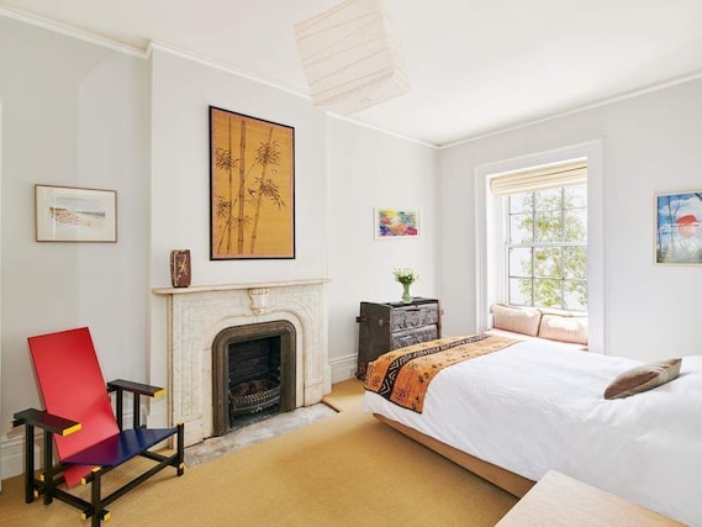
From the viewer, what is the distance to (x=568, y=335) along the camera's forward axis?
406 centimetres

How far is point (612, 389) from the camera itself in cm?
205

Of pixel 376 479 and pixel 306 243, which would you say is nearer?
pixel 376 479

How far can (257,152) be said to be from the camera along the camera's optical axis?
310cm

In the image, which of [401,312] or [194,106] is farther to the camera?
[401,312]

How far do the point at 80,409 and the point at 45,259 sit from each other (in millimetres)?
959

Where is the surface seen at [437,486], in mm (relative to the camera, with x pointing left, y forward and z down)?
(-499, 2198, 1301)

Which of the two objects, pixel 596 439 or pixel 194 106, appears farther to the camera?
pixel 194 106

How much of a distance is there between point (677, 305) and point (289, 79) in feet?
12.6

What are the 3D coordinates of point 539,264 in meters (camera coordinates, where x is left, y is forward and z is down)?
(-2.23, 4.51, 0.01)

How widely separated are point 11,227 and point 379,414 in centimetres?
271

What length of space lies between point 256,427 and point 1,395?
163 cm

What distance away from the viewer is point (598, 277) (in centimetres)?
371

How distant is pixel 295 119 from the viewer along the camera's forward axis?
3.40m

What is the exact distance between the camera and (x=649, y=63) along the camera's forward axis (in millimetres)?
2994

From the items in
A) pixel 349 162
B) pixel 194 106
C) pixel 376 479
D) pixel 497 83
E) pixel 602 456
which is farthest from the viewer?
pixel 349 162

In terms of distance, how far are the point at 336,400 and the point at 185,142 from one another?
253 cm

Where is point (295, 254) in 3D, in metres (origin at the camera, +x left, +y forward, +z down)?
(0.51, 3.40, -0.08)

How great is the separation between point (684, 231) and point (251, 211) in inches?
143

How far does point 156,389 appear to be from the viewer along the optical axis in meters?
2.28

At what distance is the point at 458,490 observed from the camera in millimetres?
2170

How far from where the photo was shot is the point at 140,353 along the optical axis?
8.79ft

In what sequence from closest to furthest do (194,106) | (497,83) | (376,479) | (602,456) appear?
1. (602,456)
2. (376,479)
3. (194,106)
4. (497,83)
